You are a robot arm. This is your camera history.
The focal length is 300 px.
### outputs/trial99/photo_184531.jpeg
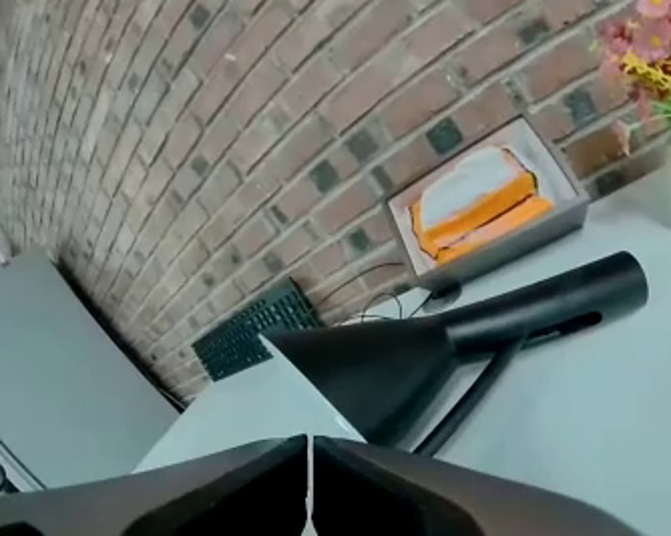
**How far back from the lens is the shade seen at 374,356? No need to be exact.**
19 centimeters

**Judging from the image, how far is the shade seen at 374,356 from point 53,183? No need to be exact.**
108 centimeters

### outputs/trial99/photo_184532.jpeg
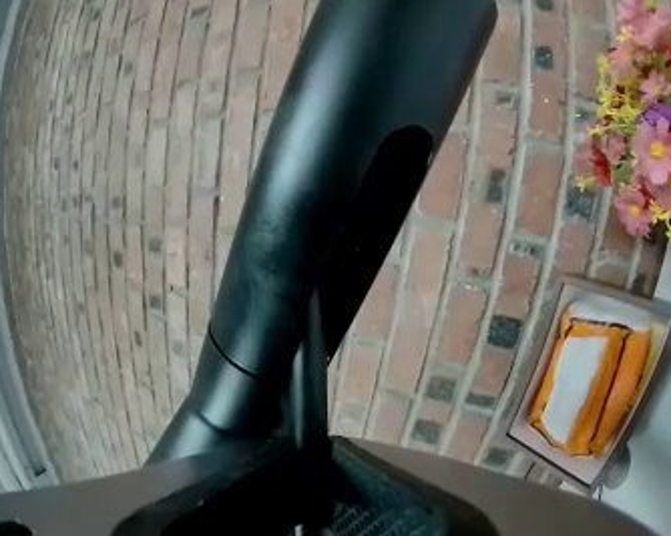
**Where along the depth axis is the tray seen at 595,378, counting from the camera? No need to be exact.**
23 centimeters

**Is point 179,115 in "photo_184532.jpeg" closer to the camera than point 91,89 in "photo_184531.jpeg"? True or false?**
true

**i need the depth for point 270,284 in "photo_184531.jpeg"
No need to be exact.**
60 centimeters

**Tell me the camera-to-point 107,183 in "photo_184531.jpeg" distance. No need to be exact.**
63 centimeters

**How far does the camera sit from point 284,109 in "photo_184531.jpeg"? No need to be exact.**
43 centimeters

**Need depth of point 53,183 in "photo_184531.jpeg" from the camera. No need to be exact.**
71 centimeters

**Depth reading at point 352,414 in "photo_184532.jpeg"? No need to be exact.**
43 centimeters

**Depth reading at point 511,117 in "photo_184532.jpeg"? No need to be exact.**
32 centimeters

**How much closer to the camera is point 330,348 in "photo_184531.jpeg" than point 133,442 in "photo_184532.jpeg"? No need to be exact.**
44 centimeters

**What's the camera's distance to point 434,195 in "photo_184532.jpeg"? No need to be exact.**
36 centimeters

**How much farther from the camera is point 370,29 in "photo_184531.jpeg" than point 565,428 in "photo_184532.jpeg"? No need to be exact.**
11 centimeters

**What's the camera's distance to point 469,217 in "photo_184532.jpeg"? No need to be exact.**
35 centimeters

